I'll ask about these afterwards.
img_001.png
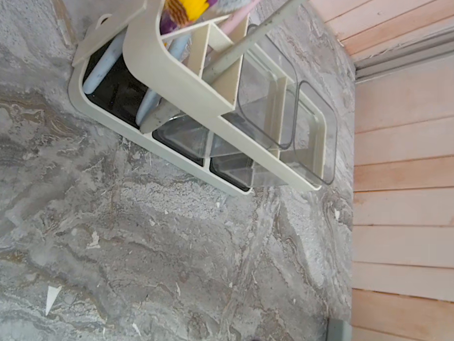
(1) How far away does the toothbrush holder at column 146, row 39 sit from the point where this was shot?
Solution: 178 millimeters
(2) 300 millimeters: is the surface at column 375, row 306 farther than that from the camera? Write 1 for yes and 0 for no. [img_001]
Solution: 1
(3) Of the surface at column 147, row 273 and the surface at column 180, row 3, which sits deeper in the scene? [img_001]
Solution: The surface at column 147, row 273
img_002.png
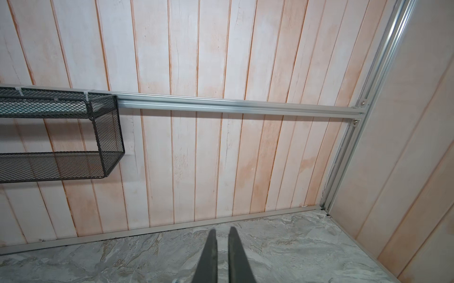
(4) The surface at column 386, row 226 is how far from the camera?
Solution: 486 millimeters
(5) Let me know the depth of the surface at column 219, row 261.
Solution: 426 millimeters
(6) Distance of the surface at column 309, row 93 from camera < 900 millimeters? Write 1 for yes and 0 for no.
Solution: 1
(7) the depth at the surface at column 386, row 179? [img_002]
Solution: 489 millimeters
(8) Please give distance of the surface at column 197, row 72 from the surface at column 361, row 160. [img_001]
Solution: 621 millimeters
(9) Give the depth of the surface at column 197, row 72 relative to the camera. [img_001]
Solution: 199 millimeters
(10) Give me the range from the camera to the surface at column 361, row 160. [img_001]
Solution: 747 millimeters
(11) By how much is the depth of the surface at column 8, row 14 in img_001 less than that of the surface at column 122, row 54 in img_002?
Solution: 136 millimeters
